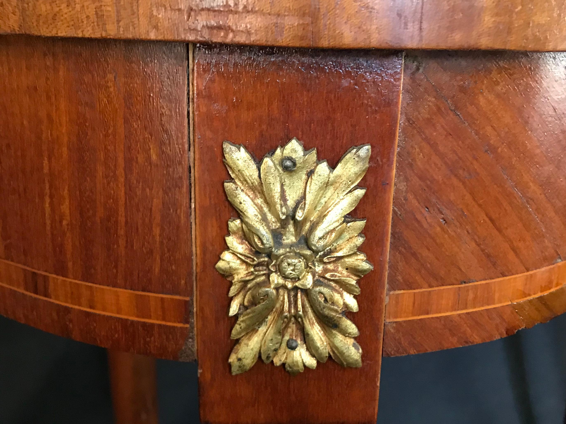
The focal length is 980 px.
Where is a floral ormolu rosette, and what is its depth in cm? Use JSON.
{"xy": [294, 256], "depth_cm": 23.5}
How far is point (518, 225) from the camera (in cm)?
25.2
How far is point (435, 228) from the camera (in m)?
0.243
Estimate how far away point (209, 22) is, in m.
0.214
